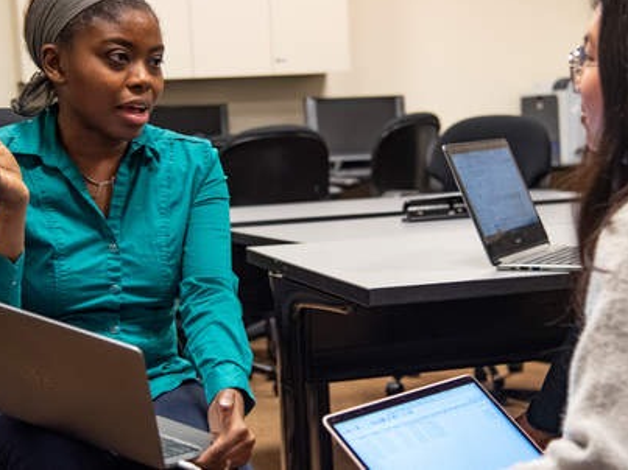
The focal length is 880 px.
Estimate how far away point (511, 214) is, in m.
1.57
